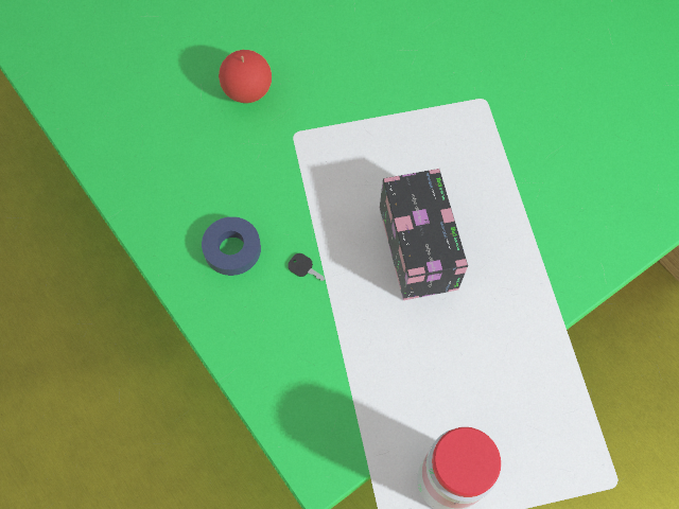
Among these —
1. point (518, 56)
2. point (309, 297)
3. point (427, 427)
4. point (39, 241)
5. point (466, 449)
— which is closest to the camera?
point (466, 449)

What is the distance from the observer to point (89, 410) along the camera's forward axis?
62.58 inches

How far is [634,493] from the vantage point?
1.538 m

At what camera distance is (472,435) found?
78.6cm

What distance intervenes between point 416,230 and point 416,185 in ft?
0.194

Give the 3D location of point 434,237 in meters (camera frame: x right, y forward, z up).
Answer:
(0.108, 0.933, 0.020)

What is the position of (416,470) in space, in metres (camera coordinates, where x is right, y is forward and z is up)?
(0.085, 0.905, -0.239)

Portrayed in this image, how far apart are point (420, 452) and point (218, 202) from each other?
396 millimetres

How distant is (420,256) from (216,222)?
258 mm

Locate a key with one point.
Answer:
(302, 266)

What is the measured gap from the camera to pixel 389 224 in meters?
0.976

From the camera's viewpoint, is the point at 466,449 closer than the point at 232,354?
Yes

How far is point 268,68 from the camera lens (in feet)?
3.488

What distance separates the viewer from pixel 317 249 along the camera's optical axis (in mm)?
1010

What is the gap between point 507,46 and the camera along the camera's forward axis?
1.137 metres

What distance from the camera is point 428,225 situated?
0.939 meters

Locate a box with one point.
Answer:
(422, 234)

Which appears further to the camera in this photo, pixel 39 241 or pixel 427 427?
pixel 39 241

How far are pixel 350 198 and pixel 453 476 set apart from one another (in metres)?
0.399

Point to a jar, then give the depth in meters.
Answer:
(458, 469), 0.773 meters
